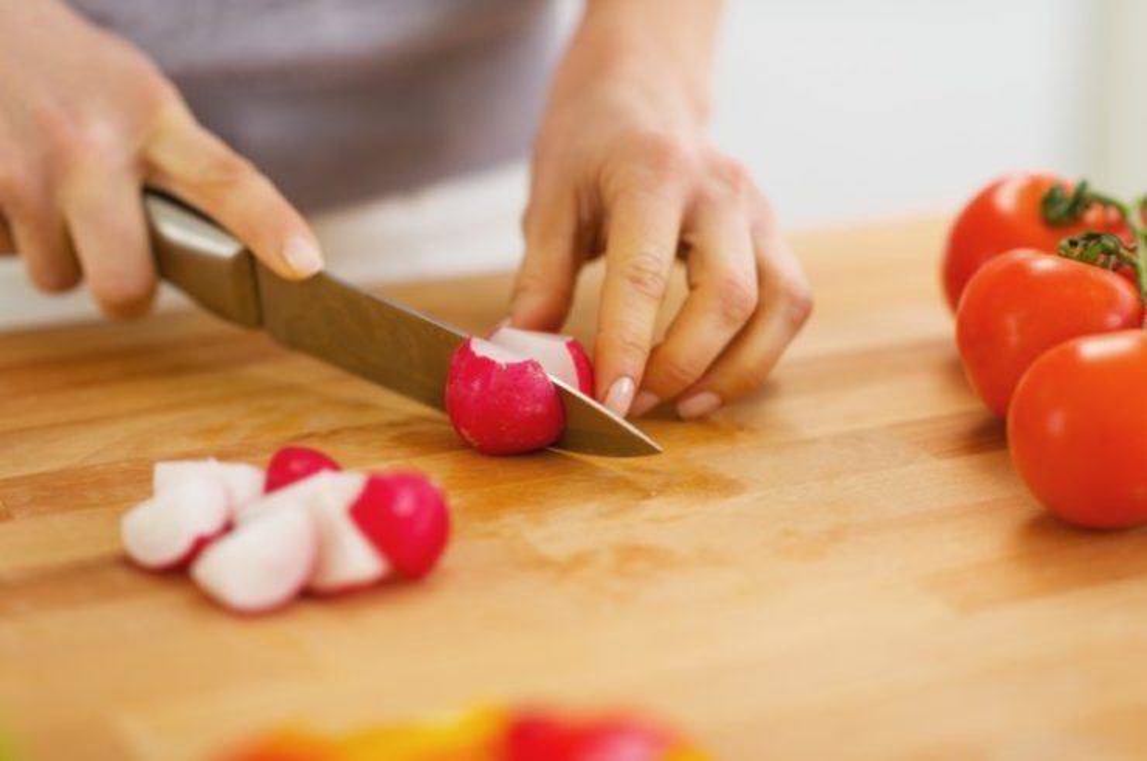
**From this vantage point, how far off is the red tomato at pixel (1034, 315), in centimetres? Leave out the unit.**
78.0

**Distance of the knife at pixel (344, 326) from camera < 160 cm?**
Yes.

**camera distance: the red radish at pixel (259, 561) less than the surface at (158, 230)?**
Yes.

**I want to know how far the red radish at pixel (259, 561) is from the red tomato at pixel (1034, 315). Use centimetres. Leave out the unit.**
26.3

